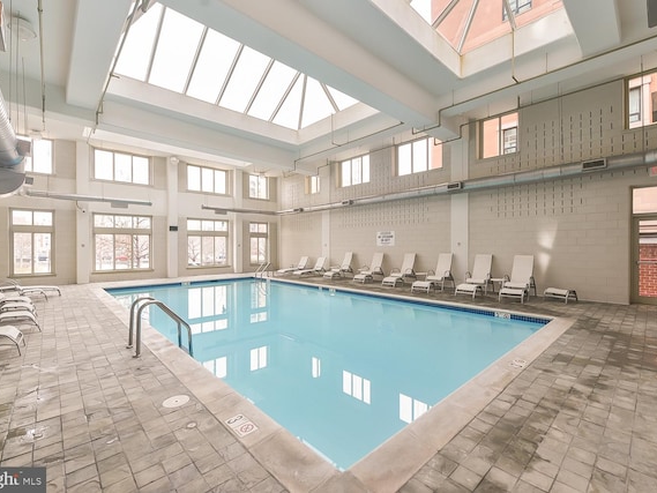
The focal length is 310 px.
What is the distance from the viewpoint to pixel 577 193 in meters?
6.28

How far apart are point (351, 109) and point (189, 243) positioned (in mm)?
8297

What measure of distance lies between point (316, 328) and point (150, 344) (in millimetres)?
2685

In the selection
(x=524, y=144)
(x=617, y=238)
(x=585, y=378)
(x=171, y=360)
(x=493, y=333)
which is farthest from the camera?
(x=524, y=144)

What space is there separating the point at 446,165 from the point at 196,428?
27.4 ft

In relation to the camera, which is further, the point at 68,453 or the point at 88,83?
the point at 88,83

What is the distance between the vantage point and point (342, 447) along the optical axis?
237cm

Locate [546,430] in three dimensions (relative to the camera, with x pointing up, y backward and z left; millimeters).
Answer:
(-1175, -1945, -1399)

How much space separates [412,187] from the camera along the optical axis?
30.3 feet

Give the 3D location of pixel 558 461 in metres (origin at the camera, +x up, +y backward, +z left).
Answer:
(-1.17, -1.66, -1.26)

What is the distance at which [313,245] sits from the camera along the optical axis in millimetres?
12887

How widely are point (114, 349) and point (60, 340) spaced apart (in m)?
1.02

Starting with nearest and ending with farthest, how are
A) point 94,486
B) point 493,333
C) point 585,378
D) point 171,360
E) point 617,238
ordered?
point 94,486, point 585,378, point 171,360, point 493,333, point 617,238

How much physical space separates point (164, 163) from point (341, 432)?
38.8ft

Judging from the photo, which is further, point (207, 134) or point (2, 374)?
point (207, 134)

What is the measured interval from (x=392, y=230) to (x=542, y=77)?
17.9ft

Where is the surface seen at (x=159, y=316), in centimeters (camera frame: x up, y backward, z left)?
(-142, -632, 338)

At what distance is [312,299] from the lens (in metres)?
8.27

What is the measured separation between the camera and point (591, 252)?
6.14 m

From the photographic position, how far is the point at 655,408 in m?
2.19

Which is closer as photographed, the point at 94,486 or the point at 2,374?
the point at 94,486

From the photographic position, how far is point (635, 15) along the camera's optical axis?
13.1ft

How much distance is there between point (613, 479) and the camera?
1518 mm
